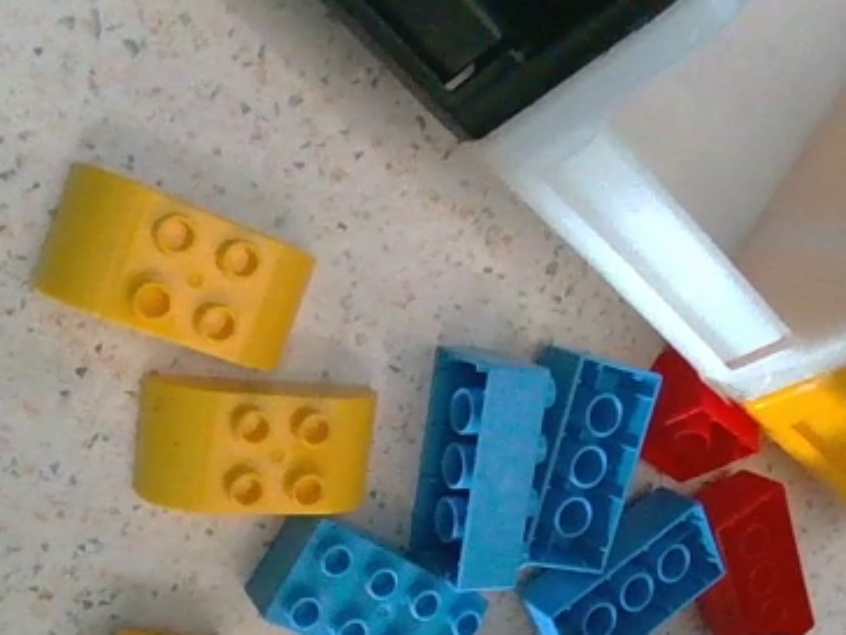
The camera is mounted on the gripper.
What's the yellow-orange lego located at (140, 259)'s width? Reply in plain English.
Answer: Edge to edge, the yellow-orange lego located at (140, 259) spans 3.1 cm.
Distance of the yellow-orange lego located at (140, 259) from the lens? Reply in plain English.
Answer: Looking through the camera, the yellow-orange lego located at (140, 259) is about 20.6 cm away.
Okay, and how long is the yellow-orange lego located at (140, 259)? Reply in plain English.
Answer: From one end to the other, the yellow-orange lego located at (140, 259) is roughly 6.0 cm.
